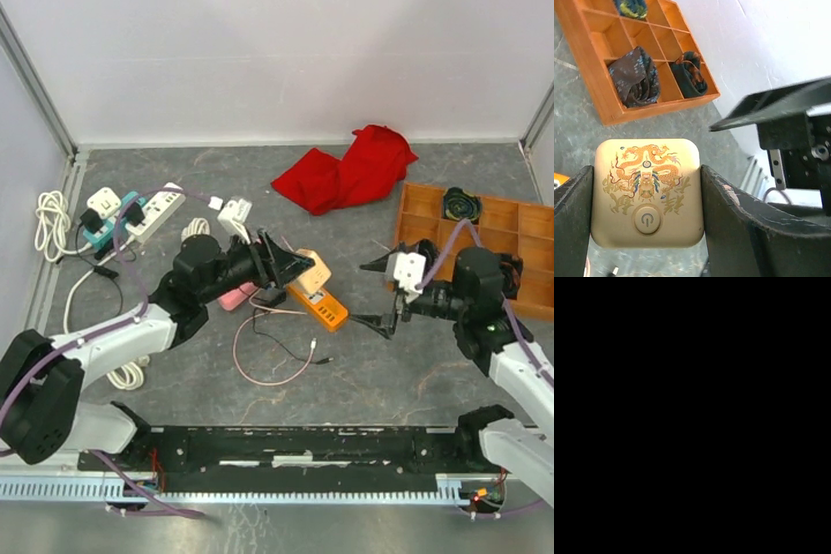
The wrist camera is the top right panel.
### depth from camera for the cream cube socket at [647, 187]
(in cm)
approx. 13.3 cm

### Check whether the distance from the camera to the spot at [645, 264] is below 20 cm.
nope

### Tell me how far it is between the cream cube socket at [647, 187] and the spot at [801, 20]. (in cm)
approx. 60.9 cm

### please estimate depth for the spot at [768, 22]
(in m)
approx. 0.631 m

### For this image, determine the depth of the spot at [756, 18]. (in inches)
approx. 25.1 in

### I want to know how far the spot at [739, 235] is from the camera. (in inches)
approx. 3.5 in

